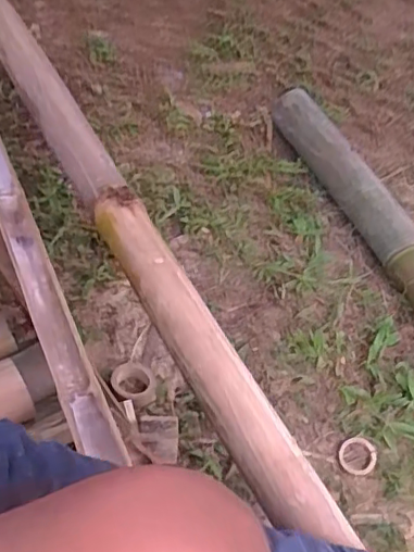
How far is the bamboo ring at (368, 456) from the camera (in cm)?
76.2
